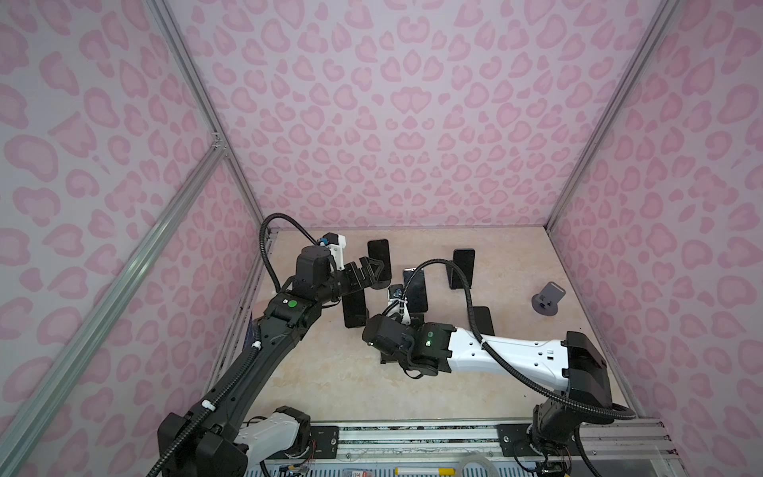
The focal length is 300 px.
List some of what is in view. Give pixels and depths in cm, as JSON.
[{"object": "grey round stand", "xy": [545, 303], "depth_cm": 95.7}, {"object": "left black phone", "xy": [354, 306], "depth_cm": 90.9}, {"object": "back centre black phone", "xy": [379, 249], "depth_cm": 98.7}]
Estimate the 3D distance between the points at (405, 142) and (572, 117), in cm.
52.4
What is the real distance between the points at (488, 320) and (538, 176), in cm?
56.6
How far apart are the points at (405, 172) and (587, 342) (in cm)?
79.5
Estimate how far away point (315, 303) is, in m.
0.560
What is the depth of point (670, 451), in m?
0.747
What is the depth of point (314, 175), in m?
1.067
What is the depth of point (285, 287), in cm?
58.3
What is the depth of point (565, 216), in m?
1.182
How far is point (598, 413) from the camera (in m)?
0.377
